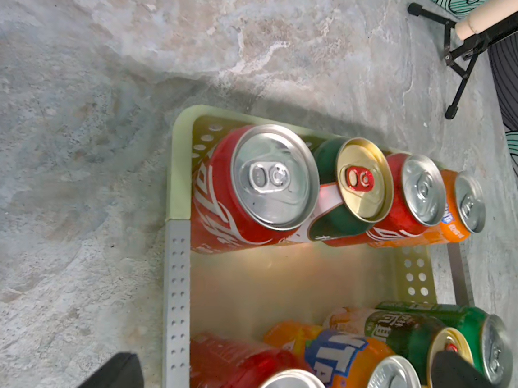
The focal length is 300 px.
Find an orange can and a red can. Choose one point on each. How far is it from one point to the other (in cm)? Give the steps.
Orange can: at (370, 378), depth ≈ 16.5 cm
Red can: at (256, 187), depth ≈ 15.2 cm
Gap across the image ≈ 11.5 cm
Depth gap = 16.5 - 15.2 = 1.3 cm
Straight-line distance = √(gap across the image² + depth gap²) = √(11.5² + 1.3²) = 11.6 cm
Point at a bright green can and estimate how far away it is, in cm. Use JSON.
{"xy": [481, 326], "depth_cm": 24.4}
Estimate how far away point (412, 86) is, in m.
0.48
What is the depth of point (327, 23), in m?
0.39
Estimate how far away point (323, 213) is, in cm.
19.3
